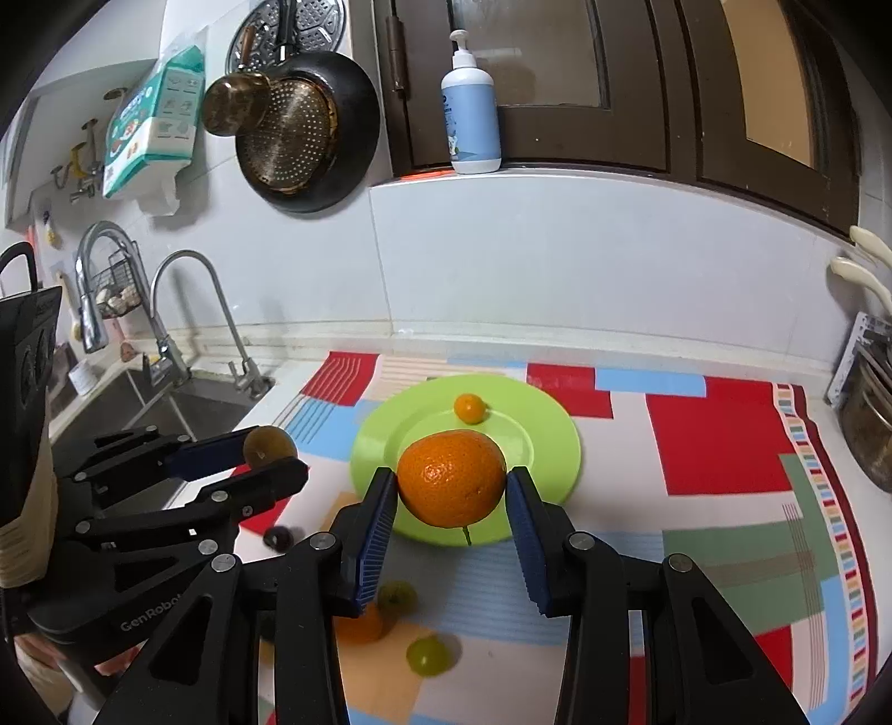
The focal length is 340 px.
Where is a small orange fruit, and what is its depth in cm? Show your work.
Location: (450, 474)
Edges: (446, 431), (458, 527)
Span in the image = √((458 - 446)² + (527 - 431)²) = 97 px
Actual span ≈ 3.2 cm
Distance = focal length · actual span / span in the image = 340 · 3.2 / 97 = 11.2 cm
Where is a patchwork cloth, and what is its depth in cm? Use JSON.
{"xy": [713, 469], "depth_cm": 26.5}
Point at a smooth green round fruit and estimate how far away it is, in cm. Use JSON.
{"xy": [428, 658], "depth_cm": 16.0}
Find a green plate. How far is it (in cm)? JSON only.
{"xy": [534, 431], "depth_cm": 33.1}
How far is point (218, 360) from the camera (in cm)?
57.4
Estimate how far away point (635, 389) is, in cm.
37.4
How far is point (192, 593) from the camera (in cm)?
4.7
